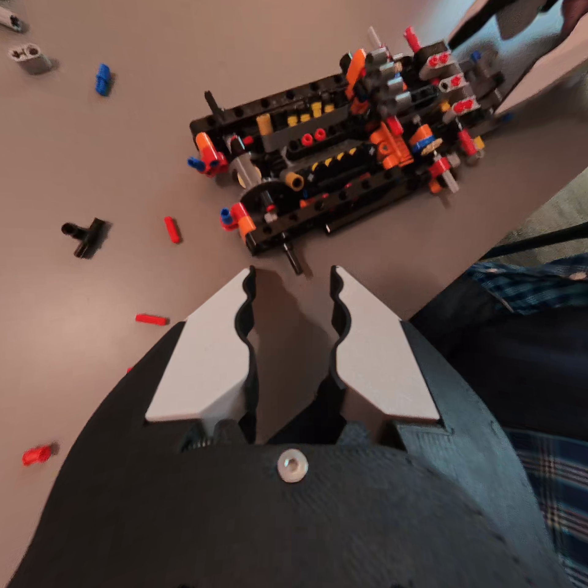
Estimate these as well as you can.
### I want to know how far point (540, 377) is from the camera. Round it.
16cm

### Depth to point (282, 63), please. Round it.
17cm

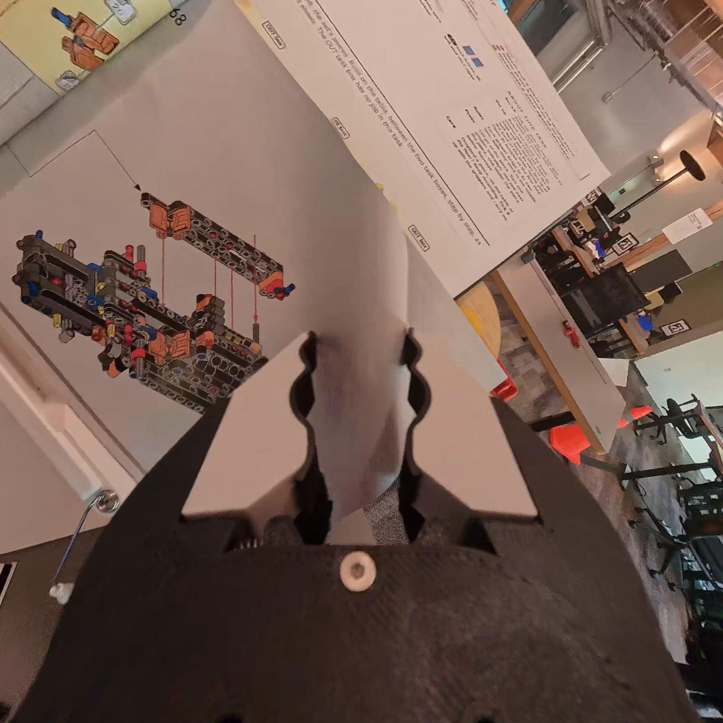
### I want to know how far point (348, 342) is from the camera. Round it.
15cm

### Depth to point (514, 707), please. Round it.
4cm

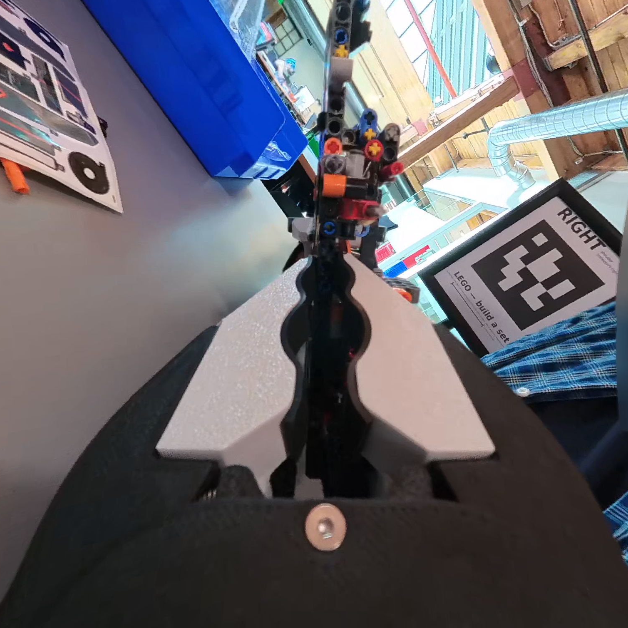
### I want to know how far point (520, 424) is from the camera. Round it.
7cm

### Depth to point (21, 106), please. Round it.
17cm

